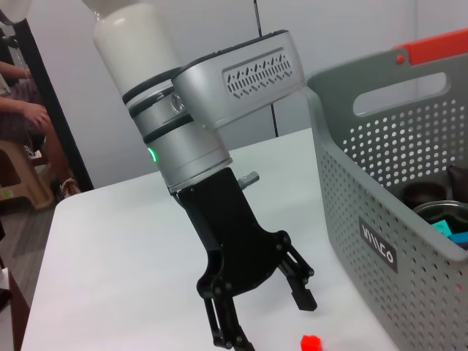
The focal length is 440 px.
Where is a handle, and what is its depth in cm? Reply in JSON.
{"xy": [449, 44], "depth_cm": 47.8}
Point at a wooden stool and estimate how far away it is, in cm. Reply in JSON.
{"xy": [20, 175], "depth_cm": 230.0}
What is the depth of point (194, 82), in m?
0.298
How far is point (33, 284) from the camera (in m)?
1.847
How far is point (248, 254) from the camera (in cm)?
35.1
